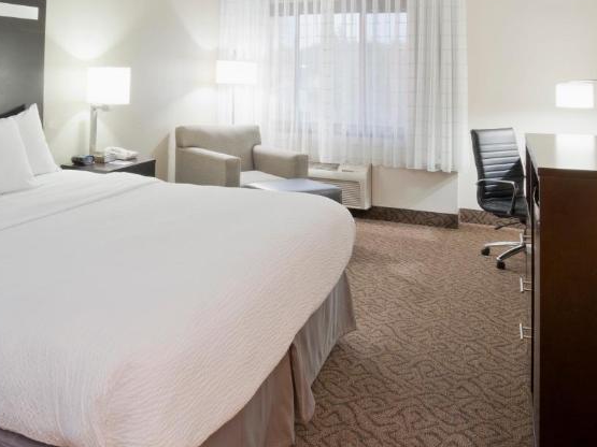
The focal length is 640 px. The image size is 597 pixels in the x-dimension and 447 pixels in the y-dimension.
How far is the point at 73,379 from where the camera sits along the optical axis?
4.75 feet

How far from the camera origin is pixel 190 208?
3057 mm

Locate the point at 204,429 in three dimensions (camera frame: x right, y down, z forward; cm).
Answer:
(-25, 54, 164)

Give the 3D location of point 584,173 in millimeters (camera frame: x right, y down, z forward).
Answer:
(829, -146, 2009)

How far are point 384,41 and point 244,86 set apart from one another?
4.98 feet

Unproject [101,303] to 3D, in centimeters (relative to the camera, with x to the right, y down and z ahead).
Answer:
(-54, 22, 168)

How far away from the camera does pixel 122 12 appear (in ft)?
16.8

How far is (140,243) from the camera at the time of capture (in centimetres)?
235

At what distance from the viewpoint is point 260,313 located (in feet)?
6.71

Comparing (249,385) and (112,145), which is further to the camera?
(112,145)

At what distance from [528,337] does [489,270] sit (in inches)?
61.7

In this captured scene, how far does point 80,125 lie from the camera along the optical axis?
4.72m

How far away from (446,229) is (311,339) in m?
4.06

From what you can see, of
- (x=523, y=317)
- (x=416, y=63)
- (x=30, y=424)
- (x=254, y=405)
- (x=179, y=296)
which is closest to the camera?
(x=30, y=424)

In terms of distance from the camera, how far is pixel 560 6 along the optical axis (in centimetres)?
623

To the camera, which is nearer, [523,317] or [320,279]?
[320,279]

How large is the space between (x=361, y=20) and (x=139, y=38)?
234 cm

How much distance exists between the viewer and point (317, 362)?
303cm

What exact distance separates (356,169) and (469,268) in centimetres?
191

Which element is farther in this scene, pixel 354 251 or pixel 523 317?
pixel 354 251

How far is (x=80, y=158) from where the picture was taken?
4.44 m

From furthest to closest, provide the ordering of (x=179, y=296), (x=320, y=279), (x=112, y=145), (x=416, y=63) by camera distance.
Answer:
(x=416, y=63) > (x=112, y=145) > (x=320, y=279) > (x=179, y=296)

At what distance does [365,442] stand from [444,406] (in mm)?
518
